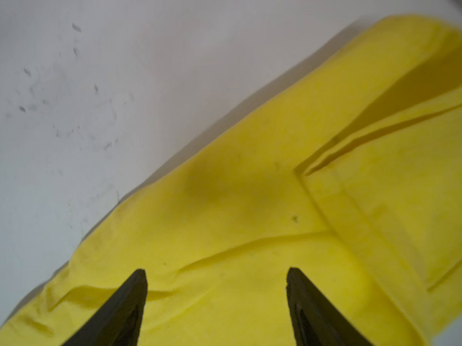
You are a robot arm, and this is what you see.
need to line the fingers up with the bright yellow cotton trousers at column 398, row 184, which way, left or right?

Right.

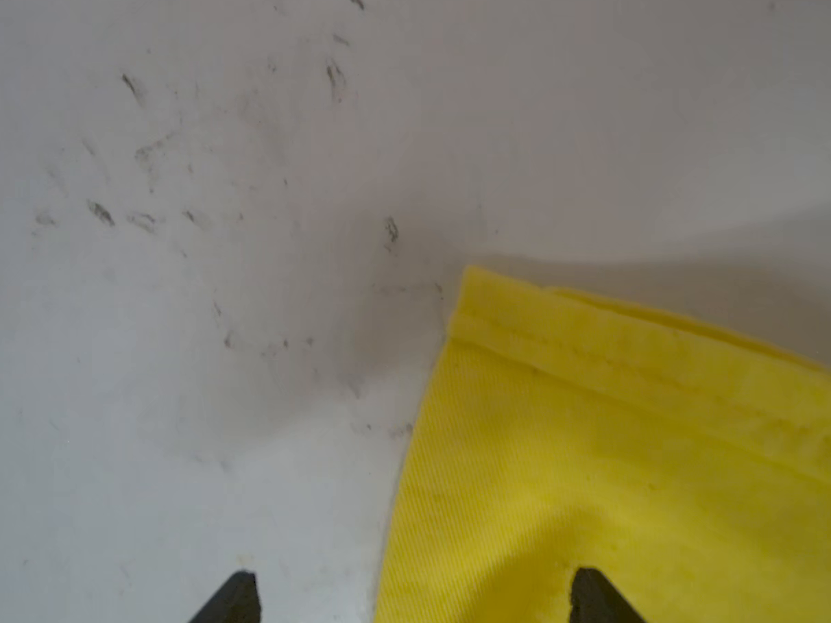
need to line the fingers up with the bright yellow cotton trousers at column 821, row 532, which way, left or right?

Right.

